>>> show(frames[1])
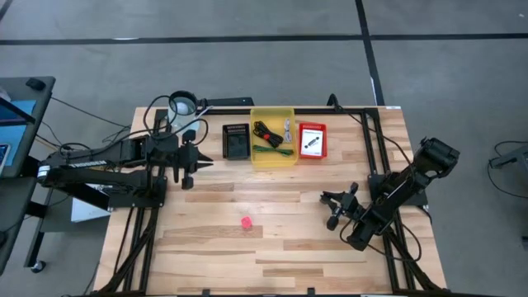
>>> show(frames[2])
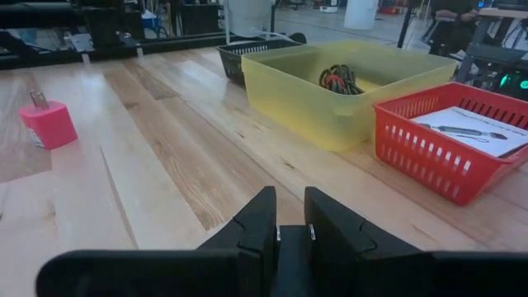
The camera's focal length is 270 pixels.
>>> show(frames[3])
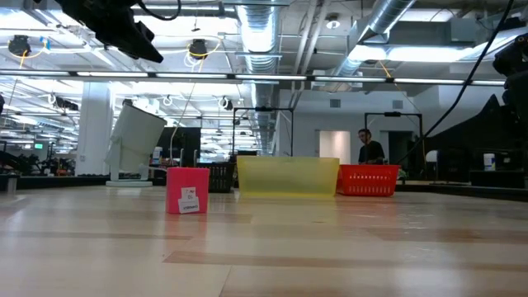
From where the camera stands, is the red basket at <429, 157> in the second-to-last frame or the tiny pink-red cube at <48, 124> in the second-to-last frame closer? I'd say the red basket.
